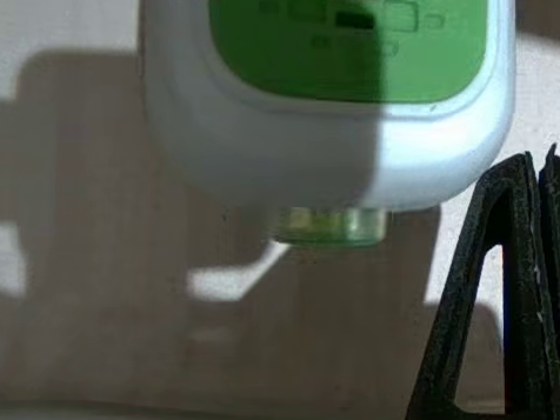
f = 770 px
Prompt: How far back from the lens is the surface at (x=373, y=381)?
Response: ~7.2 inches

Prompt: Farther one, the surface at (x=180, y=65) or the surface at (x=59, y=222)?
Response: the surface at (x=59, y=222)

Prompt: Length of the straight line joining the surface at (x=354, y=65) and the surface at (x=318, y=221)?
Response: ~1.0 inches

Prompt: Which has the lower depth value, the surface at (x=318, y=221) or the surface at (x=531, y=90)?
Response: the surface at (x=318, y=221)

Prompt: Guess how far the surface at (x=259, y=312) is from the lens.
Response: ~7.1 inches

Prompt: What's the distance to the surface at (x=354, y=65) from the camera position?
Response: ~3.8 inches

